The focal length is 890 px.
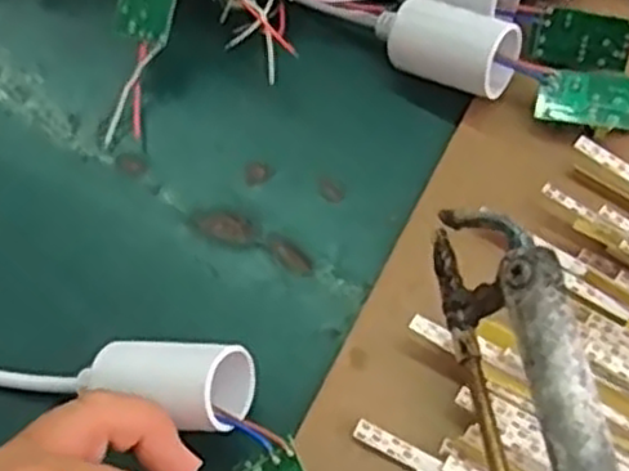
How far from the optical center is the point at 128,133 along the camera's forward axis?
0.35 m

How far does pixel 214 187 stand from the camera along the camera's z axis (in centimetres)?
33.3

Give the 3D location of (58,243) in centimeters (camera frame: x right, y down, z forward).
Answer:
(-9.2, 0.3, 32.7)

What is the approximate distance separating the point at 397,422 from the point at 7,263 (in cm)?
15.1

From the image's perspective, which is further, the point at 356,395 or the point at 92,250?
the point at 92,250

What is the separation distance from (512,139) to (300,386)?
0.400 feet

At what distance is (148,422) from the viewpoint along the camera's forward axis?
0.25 metres

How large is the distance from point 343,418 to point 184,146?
0.416 ft

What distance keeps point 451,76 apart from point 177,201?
0.11 m

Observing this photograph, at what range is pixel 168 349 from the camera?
0.909ft

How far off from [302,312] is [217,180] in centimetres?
6.3

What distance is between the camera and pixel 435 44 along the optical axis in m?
0.32

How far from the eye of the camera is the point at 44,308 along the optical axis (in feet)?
1.03

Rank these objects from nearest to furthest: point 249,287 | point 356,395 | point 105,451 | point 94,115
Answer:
point 105,451 → point 356,395 → point 249,287 → point 94,115

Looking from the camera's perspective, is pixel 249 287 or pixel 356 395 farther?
pixel 249 287

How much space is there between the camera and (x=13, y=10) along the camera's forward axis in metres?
0.39

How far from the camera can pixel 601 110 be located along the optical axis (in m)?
0.32

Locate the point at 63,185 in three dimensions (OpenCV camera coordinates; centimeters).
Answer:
(-9.3, -1.8, 33.8)

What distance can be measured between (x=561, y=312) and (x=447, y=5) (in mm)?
182

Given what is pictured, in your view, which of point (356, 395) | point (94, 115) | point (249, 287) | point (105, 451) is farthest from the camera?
point (94, 115)

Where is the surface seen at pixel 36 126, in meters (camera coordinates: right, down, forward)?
(-0.106, -0.041, 0.349)

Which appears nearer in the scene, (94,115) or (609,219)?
(609,219)

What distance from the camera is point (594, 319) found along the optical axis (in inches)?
11.18
